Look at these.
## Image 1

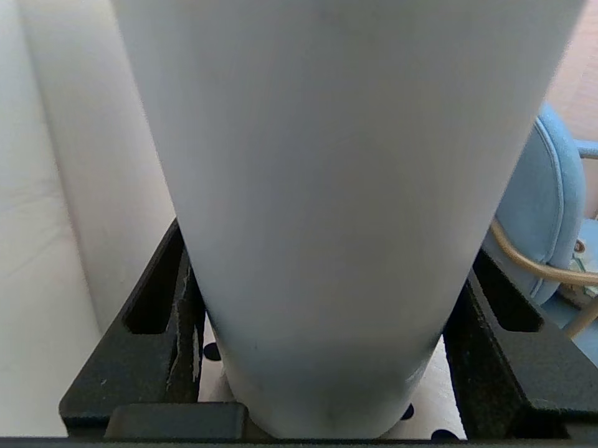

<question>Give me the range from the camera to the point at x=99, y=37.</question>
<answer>The point at x=99, y=37 lies at roughly 9.8 cm from the camera.</answer>
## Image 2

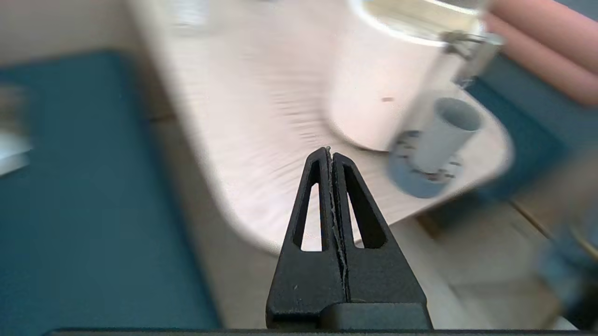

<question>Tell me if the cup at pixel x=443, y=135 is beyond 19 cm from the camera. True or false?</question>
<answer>true</answer>
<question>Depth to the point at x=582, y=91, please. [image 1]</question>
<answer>The point at x=582, y=91 is at a depth of 104.9 cm.</answer>
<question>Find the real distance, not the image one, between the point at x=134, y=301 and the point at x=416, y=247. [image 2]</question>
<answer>Measured in 3D, the distance from the point at x=134, y=301 to the point at x=416, y=247 is 108.4 cm.</answer>
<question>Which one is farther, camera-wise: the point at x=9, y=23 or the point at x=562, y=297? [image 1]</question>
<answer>Of the point at x=9, y=23 and the point at x=562, y=297, the one sitting further away is the point at x=562, y=297.</answer>
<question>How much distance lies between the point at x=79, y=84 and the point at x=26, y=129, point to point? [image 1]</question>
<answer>The point at x=26, y=129 lies at a distance from the point at x=79, y=84 of about 1.7 cm.</answer>
